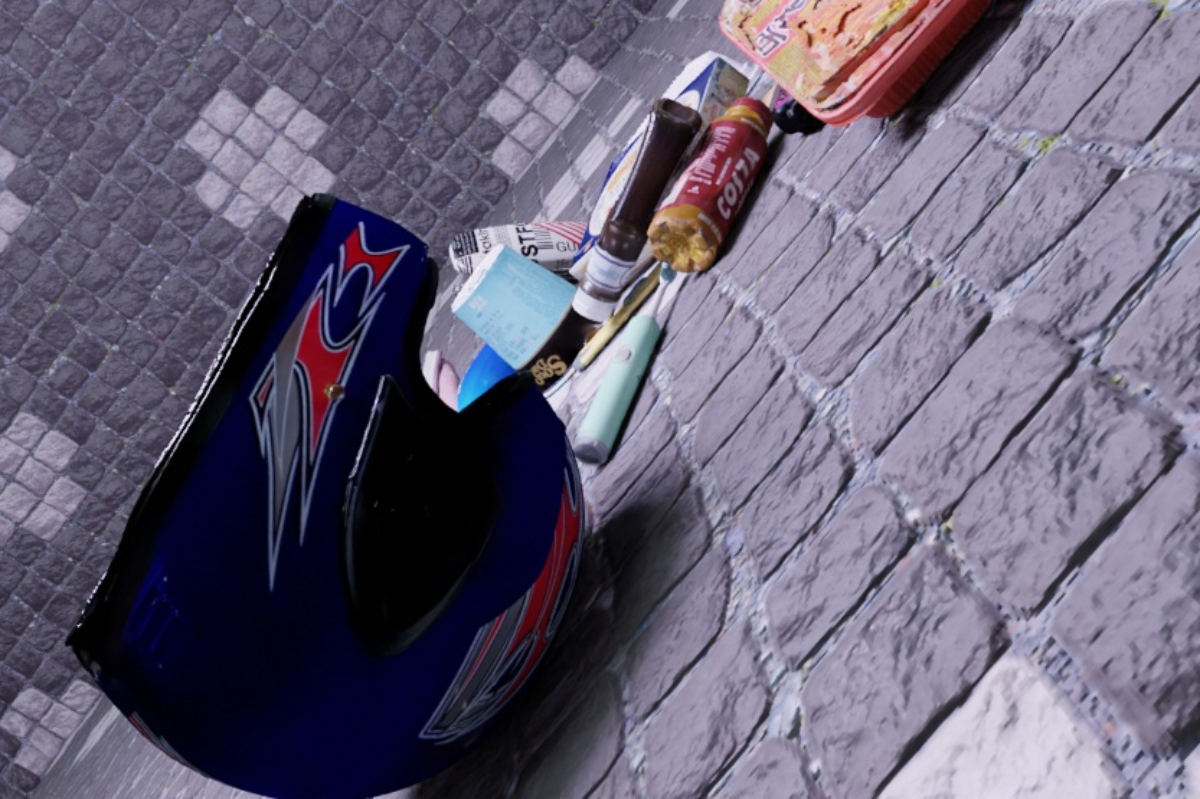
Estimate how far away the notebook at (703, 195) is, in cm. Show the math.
Opposite edges: (755, 98), (670, 268)
True size: about 18.0 cm
Size in the image = sqrt((755 - 670)^2 + (268 - 98)^2) = 190 px
Focal length: about 1320 px
Depth = focal length * true size / size in the image = 1320 * 18.0 / 190 = 125.1 cm
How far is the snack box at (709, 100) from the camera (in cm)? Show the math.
Opposite edges: (710, 51), (580, 278)
True size: about 24.8 cm
Size in the image = sqrt((710 - 580)^2 + (278 - 51)^2) = 262 px
Depth = focal length * true size / size in the image = 1320 * 24.8 / 262 = 124.9 cm
